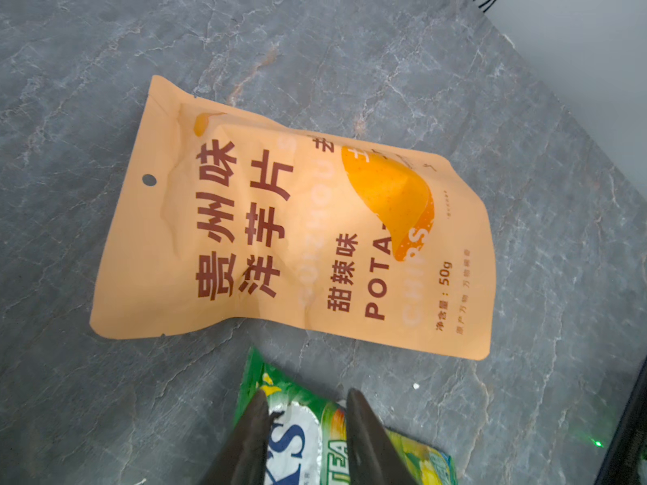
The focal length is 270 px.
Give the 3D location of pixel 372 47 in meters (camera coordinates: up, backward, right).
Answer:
(0.185, -0.283, 0.048)

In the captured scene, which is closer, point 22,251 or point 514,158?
point 22,251

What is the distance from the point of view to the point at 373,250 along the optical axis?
7.40 inches

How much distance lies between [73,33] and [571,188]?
48.5 centimetres

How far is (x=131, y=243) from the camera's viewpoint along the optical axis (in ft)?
0.444

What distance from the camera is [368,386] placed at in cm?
19.6

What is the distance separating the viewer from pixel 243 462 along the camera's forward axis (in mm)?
60

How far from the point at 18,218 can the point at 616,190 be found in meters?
0.557

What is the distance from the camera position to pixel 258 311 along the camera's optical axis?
0.172m

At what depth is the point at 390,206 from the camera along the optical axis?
19.1 cm

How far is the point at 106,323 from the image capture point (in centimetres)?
12.0

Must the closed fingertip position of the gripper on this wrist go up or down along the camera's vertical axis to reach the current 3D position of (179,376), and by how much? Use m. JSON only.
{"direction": "down", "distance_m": 0.026}

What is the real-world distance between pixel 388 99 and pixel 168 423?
30.3 cm

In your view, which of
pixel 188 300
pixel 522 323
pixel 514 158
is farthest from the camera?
pixel 514 158

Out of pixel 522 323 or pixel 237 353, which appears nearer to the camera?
pixel 237 353

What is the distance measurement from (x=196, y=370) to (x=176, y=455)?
0.044m

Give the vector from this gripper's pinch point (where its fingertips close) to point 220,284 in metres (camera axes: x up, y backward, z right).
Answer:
(0.029, -0.062, -0.055)

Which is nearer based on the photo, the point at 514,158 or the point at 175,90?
the point at 175,90

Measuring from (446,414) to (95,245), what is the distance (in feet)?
0.890

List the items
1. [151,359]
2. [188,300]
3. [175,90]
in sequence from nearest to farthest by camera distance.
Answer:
[188,300] < [151,359] < [175,90]

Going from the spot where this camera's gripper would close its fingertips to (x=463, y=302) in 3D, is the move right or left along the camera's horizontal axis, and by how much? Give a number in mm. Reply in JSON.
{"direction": "right", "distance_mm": 97}

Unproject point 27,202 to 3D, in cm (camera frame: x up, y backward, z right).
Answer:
(2.4, -16.3, -19.0)

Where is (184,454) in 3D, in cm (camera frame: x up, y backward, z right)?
(-11.8, -15.4, -8.3)

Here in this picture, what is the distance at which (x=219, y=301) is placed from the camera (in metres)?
0.156

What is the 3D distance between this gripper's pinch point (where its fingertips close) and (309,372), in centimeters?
9.9

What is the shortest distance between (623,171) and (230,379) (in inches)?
21.37

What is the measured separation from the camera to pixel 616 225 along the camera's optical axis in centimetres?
31.8
